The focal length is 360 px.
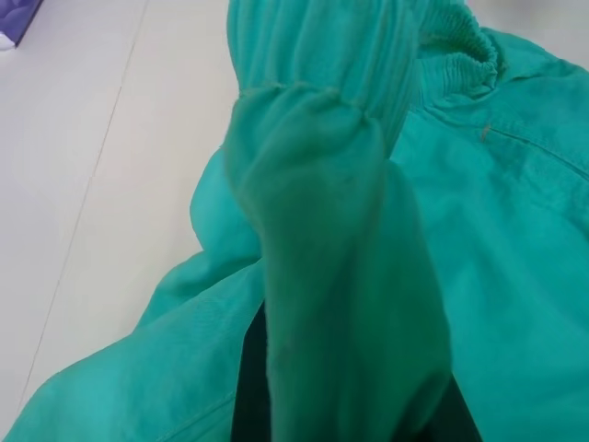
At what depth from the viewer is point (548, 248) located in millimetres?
148

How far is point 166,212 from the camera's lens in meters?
0.241

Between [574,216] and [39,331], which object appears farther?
[39,331]

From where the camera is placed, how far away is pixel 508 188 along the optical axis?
15.6cm

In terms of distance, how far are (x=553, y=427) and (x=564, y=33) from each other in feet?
0.683

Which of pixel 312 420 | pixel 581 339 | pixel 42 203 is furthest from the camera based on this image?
pixel 42 203

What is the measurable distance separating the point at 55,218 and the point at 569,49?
35.2 centimetres

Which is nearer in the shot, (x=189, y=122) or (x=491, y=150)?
(x=491, y=150)

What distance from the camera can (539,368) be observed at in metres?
0.136

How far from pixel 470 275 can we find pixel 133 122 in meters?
0.268

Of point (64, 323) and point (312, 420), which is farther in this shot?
point (64, 323)

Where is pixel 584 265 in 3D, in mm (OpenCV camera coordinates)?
(116, 17, 143)

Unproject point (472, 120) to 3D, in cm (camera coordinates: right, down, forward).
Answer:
(8.1, -4.6, 16.3)

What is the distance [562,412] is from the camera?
5.22 inches

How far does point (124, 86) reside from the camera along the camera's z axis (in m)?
0.318

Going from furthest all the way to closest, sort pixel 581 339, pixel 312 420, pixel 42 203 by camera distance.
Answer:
pixel 42 203, pixel 581 339, pixel 312 420

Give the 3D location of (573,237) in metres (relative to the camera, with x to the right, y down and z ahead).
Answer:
(0.115, 0.006, 0.147)

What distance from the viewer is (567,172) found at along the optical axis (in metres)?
0.150

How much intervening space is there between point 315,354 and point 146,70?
0.325 metres

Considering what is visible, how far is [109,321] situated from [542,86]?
0.849 feet

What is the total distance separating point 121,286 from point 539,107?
24.3 centimetres

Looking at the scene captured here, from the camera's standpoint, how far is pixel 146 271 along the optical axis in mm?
225

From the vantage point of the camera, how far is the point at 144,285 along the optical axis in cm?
22.0
